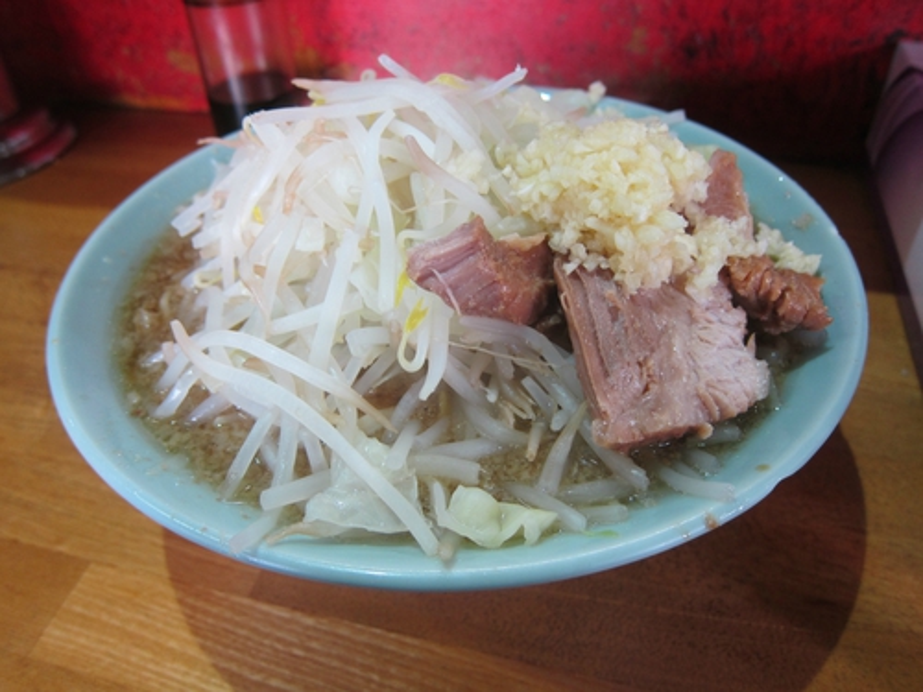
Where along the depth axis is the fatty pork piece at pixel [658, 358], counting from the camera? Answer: I'd say 249 mm.
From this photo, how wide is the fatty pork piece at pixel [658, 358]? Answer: Close to 54 mm.
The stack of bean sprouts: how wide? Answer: About 137 mm.
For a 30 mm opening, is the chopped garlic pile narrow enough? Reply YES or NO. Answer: NO.
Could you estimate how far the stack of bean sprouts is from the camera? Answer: Depth: 274 mm.
